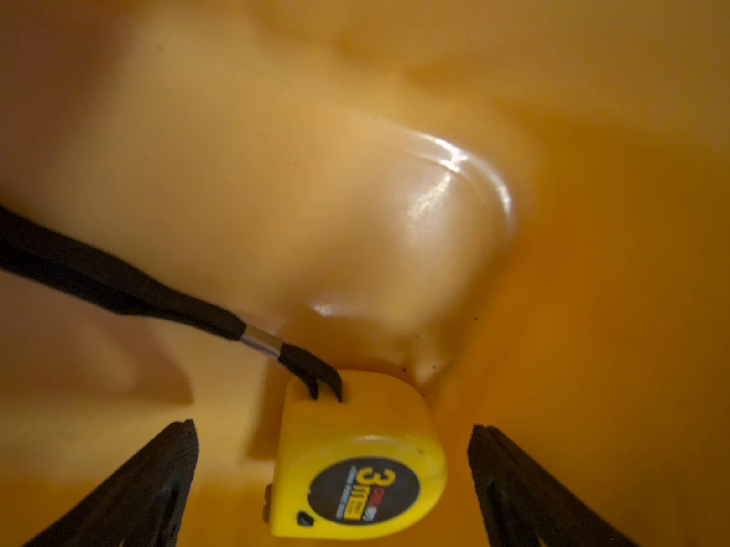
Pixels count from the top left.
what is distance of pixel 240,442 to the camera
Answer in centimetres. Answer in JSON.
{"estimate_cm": 11.2}
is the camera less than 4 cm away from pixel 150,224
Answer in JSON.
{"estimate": false}
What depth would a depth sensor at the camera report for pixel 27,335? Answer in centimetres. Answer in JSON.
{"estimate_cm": 7.8}
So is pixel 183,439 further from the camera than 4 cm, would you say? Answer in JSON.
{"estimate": true}
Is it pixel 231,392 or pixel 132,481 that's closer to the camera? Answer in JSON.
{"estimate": "pixel 132,481"}
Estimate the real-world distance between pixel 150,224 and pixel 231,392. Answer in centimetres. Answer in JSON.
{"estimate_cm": 5.8}
